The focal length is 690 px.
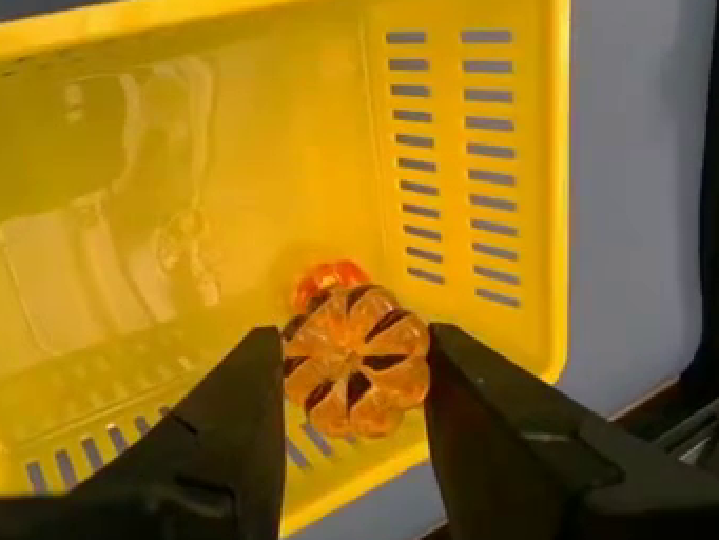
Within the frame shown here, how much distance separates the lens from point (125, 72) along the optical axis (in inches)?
6.07

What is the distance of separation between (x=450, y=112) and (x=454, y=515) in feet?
0.379

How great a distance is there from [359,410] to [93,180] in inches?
3.67

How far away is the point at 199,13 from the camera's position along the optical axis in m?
0.106

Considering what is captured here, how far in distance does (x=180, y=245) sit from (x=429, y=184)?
72 mm

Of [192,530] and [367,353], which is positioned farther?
[367,353]

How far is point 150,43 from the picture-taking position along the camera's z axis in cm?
15.5

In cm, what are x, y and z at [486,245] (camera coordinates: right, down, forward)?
(3.4, -0.7, 19.1)

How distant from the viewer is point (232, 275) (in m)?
0.188

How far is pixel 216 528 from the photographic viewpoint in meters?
0.054

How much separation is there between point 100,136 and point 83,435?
0.077 m

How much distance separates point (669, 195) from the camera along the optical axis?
294 millimetres

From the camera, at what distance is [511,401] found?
0.080 meters

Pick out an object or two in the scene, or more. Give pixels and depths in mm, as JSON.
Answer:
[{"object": "yellow tray", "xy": [142, 193], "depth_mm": 166}]

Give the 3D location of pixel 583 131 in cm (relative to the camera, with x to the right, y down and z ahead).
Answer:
(7.9, -4.9, 25.3)

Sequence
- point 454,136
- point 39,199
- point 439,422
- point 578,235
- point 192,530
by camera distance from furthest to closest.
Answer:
point 578,235
point 454,136
point 39,199
point 439,422
point 192,530

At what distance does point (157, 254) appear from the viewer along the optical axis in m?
0.173

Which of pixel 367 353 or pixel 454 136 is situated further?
pixel 454 136
